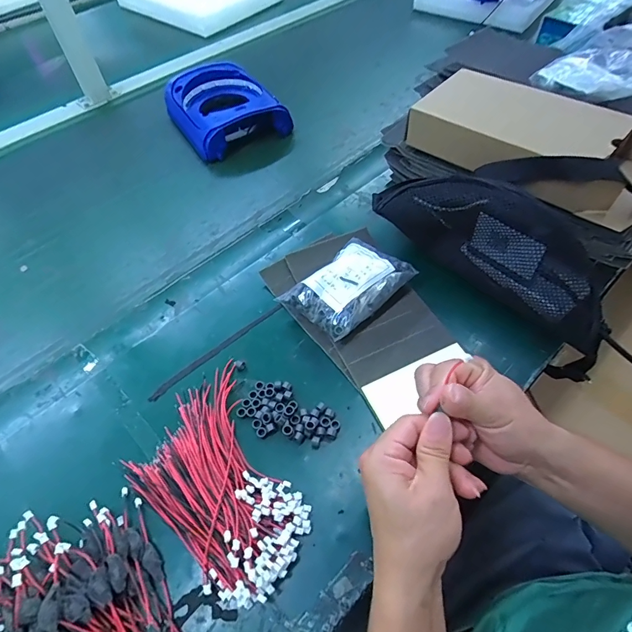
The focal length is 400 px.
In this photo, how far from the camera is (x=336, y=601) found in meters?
0.32

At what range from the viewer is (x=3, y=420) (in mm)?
429

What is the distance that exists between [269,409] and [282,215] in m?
0.30

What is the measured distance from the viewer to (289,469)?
0.38 meters

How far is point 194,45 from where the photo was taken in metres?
0.97

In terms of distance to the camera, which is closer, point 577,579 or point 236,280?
point 577,579

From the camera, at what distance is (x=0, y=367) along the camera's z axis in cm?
47.6

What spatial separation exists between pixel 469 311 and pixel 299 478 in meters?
0.27

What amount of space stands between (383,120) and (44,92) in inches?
40.89

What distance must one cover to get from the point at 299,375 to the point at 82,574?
9.90 inches

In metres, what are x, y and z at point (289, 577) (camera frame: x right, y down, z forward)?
(-0.022, 0.219, 0.337)

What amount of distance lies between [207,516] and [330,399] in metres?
0.16

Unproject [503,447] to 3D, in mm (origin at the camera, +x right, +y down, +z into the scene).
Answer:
(136, 95, 291)

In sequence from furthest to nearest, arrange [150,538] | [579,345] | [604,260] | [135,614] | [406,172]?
[406,172]
[604,260]
[579,345]
[150,538]
[135,614]

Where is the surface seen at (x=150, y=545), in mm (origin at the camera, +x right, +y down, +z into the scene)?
(-144, 200, 351)

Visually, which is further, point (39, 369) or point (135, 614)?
point (39, 369)

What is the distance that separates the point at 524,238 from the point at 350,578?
35.9cm

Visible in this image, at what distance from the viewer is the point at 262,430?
40.4 centimetres

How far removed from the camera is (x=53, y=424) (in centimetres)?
42.6

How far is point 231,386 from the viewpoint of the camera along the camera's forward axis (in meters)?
0.44

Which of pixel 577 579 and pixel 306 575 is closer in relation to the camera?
pixel 306 575

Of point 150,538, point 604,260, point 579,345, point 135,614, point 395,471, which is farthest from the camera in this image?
point 604,260

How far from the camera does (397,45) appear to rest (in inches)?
40.39
